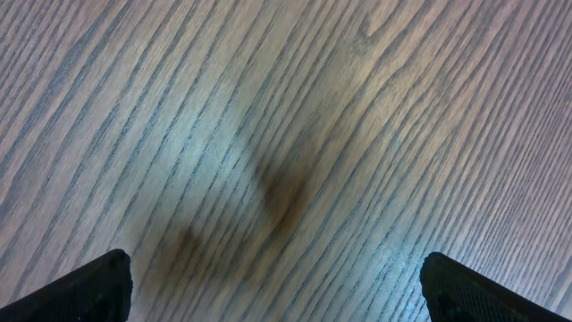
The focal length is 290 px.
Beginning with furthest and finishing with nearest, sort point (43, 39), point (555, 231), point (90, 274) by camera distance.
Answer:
point (555, 231) → point (43, 39) → point (90, 274)

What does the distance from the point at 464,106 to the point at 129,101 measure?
0.17 metres

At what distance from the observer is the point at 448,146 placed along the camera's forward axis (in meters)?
0.15

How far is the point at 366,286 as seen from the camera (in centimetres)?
15.1

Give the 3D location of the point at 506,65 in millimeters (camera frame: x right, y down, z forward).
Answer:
(123, -52, 158)

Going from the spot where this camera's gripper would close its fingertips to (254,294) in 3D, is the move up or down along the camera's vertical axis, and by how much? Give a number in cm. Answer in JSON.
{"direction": "down", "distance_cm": 3.3}

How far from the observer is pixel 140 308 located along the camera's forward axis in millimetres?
141

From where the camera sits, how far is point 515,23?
158 millimetres

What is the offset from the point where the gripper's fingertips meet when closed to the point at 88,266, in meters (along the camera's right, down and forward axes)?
(-0.053, -0.006, -0.017)

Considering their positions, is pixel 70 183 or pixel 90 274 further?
pixel 70 183

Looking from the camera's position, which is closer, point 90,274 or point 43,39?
point 90,274

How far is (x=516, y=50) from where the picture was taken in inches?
6.24

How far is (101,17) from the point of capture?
0.461 ft

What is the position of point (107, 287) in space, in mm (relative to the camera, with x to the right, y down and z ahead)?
(-49, 36, 80)

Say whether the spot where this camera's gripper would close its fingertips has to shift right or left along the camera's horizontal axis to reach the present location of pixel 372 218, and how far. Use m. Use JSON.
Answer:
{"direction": "right", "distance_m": 0.046}

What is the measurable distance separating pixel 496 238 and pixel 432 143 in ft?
0.21

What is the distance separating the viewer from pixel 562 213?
16.0 centimetres

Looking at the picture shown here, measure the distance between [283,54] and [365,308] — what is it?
13.8 cm

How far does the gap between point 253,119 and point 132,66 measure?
6.4cm

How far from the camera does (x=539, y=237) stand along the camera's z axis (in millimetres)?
159

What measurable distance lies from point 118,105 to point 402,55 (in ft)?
0.48

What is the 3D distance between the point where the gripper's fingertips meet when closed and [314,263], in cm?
5.9

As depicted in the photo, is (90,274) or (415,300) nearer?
(90,274)

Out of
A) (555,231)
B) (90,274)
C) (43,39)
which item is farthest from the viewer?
(555,231)

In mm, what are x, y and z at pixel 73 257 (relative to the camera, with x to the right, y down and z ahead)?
(-101, 47, 139)

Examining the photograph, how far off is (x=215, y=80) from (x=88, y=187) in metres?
0.08

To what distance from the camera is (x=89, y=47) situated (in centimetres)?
14.0
